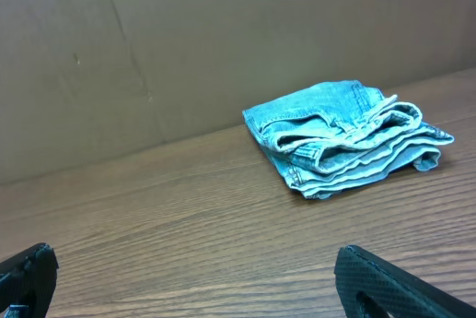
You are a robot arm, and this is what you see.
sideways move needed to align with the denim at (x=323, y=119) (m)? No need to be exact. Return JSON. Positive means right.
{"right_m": 0.19}
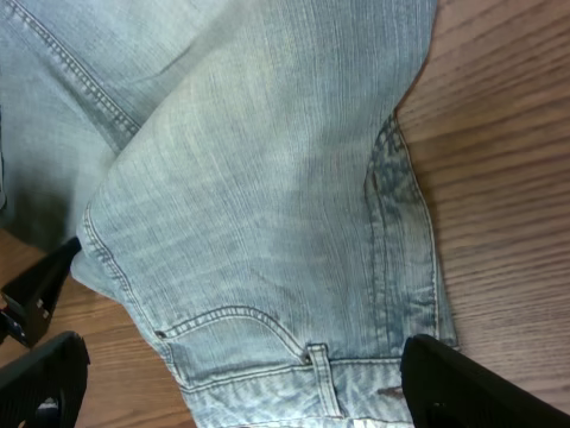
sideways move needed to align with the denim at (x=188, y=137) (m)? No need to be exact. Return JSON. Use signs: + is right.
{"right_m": -0.04}
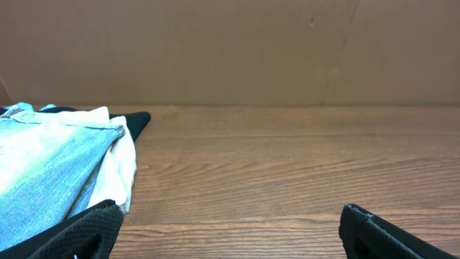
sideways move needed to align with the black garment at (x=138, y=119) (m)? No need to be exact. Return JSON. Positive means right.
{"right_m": -0.20}
